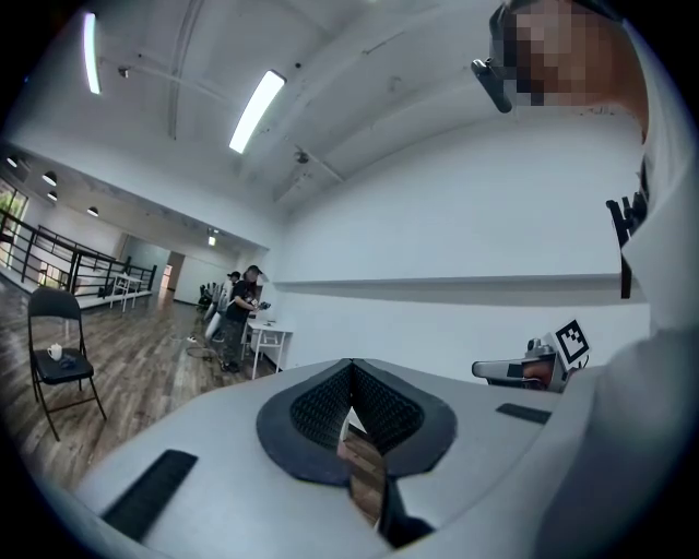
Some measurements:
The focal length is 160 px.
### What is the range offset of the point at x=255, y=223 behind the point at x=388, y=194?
127cm

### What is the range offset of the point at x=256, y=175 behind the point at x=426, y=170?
124cm

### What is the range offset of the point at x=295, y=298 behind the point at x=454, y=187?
141cm

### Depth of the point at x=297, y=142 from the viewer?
191cm

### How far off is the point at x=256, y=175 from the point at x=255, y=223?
94cm

